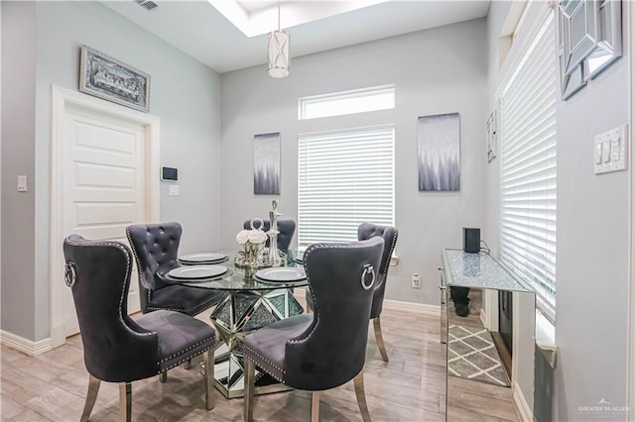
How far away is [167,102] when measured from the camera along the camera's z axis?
3445 mm

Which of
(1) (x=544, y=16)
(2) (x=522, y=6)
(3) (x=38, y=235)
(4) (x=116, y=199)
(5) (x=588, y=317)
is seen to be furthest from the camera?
(4) (x=116, y=199)

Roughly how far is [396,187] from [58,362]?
332cm

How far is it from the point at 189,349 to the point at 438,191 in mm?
2677

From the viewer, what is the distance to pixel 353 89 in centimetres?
349

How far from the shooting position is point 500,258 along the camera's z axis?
7.70 feet

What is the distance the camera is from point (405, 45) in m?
3.25

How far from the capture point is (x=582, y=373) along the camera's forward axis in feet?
3.40

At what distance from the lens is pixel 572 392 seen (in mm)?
1103

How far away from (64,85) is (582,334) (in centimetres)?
368

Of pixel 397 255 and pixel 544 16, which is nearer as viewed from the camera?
pixel 544 16

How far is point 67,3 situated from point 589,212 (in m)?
3.79

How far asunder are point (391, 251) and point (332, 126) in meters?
1.99

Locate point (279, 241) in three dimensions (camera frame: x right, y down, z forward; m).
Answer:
(-0.38, 0.30, 2.94)

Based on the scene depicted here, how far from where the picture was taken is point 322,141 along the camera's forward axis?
3.66 meters

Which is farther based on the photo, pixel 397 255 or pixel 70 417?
pixel 397 255

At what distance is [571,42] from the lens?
108 centimetres

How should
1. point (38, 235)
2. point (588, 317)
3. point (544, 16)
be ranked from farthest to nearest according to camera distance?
point (38, 235)
point (544, 16)
point (588, 317)

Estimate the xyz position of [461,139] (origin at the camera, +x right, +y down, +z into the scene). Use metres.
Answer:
(1.49, -0.74, 3.04)

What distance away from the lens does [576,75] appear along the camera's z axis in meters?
1.08

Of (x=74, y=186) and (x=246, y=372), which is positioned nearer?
(x=246, y=372)

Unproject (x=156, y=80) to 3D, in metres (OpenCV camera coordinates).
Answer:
(-1.80, -1.46, 3.30)

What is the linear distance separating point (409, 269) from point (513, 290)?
1.84 meters
